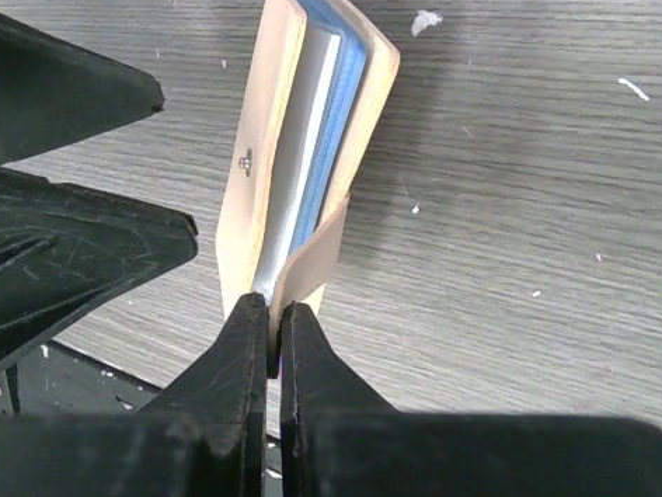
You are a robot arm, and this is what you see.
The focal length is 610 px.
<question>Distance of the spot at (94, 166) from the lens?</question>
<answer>That's 0.293 m.</answer>
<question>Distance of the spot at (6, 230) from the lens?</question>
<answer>That's 0.132 m.</answer>
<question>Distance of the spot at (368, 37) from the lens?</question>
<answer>That's 0.159 m.</answer>
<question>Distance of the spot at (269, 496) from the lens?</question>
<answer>That's 0.090 m.</answer>
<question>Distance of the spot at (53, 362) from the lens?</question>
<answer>That's 0.367 m.</answer>
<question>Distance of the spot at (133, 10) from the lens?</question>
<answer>That's 0.250 m.</answer>
